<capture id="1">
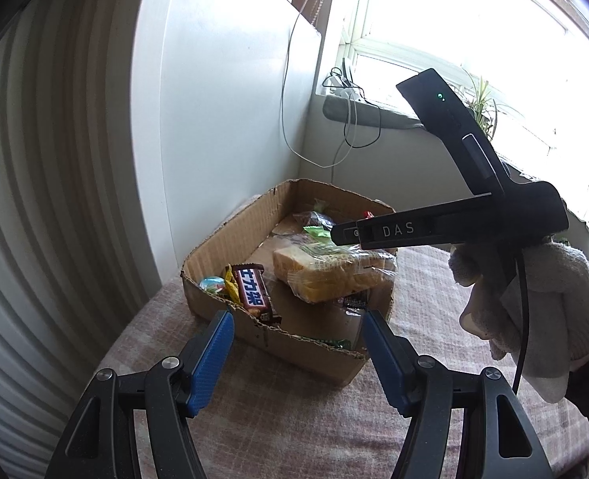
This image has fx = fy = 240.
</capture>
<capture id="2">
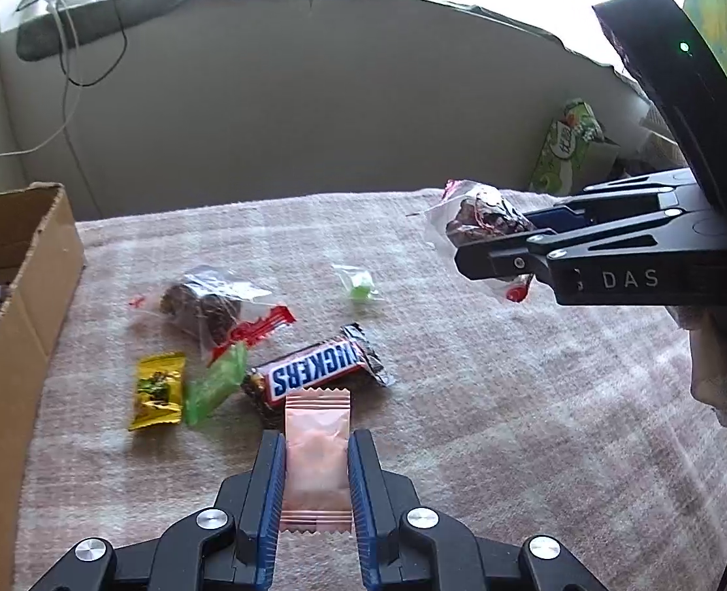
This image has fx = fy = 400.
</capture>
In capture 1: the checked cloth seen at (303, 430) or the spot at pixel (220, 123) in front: checked cloth seen at (303, 430)
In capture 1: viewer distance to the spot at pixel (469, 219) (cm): 9.2
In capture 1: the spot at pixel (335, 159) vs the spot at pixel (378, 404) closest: spot at pixel (378, 404)
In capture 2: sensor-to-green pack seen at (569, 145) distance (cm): 80.3
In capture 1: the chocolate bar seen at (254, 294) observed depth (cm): 21.9
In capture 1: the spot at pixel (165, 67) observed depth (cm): 15.4
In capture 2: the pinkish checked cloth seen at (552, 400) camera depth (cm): 21.7
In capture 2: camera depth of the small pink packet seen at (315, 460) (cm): 11.6
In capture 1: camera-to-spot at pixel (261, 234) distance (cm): 31.7
